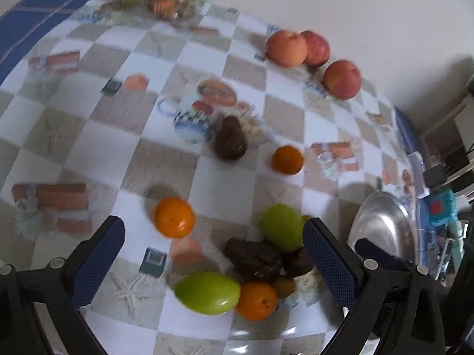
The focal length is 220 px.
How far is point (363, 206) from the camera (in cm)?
22.2
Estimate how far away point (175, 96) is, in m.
0.252
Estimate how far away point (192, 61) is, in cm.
28.4
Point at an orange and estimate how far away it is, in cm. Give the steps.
Position in the image: (173, 216)
Edges: (158, 202), (189, 233)
Span in the image = sqrt((189 - 158)^2 + (233 - 202)^2) = 44 px
True span ≈ 3.6 cm
Depth = focal length * true span / span in the image = 220 * 3.6 / 44 = 18.0 cm
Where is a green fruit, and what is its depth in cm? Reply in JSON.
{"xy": [207, 293], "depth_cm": 14.1}
